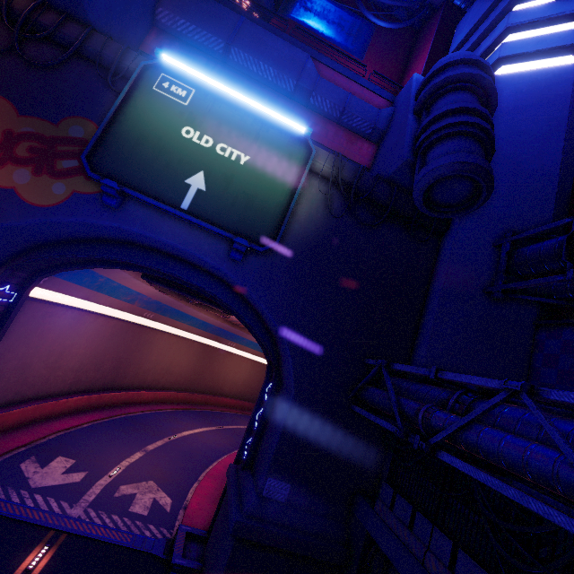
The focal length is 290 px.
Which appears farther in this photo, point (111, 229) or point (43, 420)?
point (43, 420)

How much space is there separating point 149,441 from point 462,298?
24074mm

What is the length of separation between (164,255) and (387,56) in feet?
103

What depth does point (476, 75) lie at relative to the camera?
11789 mm

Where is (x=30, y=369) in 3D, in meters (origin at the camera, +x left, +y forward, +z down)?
(15.71, 17.61, 5.04)

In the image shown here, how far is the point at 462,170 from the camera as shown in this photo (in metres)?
9.70

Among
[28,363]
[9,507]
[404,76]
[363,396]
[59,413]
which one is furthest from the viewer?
[404,76]

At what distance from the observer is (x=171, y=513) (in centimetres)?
1536

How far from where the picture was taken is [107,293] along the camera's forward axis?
21.1 metres

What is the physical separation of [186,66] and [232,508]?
1670cm

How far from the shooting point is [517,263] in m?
11.4

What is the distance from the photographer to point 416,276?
13.5 m

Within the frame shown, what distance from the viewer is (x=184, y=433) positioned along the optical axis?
26906 mm

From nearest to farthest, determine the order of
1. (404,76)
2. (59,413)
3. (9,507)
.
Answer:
(9,507)
(59,413)
(404,76)

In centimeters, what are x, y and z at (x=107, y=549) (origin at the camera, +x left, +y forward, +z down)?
(735, 1173, 1073)

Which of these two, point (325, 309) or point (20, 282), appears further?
point (20, 282)

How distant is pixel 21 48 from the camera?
11102 millimetres

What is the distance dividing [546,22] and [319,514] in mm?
27183

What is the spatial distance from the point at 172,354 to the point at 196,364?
5.01 metres

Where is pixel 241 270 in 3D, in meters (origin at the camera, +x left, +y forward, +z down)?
(1.84, 11.69, -0.68)

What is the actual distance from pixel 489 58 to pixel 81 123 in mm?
21943

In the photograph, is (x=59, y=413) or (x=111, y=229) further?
(x=59, y=413)

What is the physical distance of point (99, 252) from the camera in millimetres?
12930
